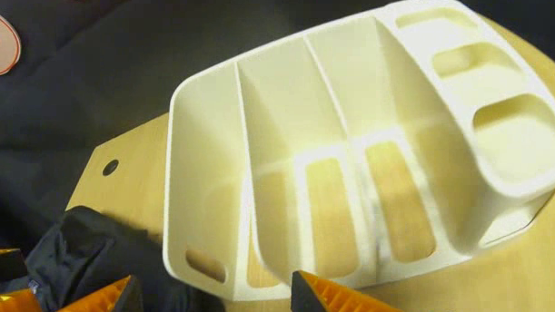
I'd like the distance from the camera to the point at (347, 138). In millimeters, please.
380 mm
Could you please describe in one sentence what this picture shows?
An empty cream-coloured plastic organiser with several compartments sits on a light wooden surface, with dark fabric around it and orange gripper fingers at the bottom edge.
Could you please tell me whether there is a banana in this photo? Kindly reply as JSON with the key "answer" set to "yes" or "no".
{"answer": "no"}
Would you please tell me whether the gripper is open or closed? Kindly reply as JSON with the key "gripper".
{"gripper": "open"}
